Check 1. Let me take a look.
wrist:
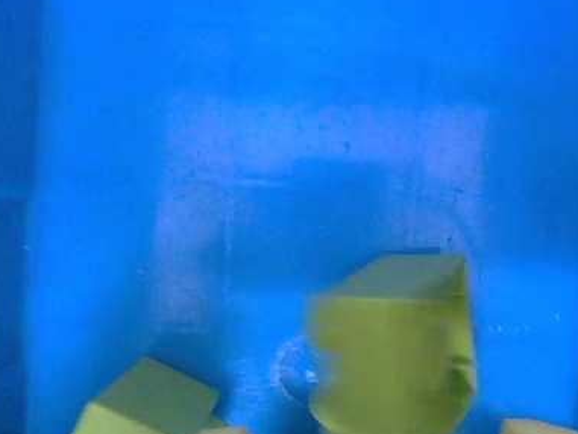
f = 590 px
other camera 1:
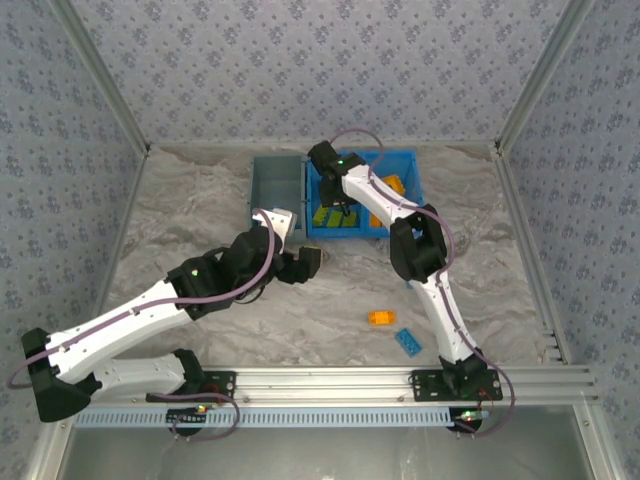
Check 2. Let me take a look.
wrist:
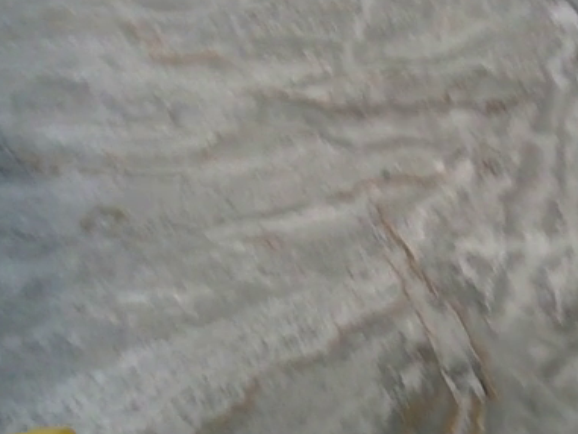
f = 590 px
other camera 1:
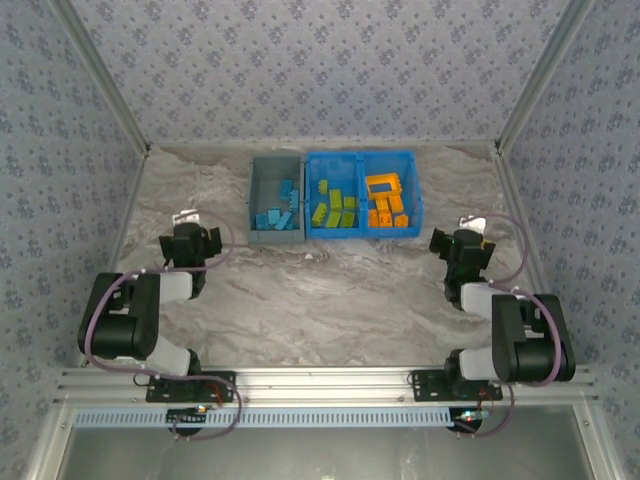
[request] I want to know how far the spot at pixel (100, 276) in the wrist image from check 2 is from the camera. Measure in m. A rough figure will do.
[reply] 0.20m
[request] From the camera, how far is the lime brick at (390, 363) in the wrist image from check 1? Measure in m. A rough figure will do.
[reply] 0.09m
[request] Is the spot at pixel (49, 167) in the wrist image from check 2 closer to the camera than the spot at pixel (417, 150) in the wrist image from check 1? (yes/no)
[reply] no
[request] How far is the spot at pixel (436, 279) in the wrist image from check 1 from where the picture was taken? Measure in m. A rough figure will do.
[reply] 0.10m
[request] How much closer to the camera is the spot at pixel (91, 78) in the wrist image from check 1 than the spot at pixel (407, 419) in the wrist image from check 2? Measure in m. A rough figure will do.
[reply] 0.03m
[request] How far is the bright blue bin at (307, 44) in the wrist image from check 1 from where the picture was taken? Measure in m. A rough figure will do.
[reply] 0.13m
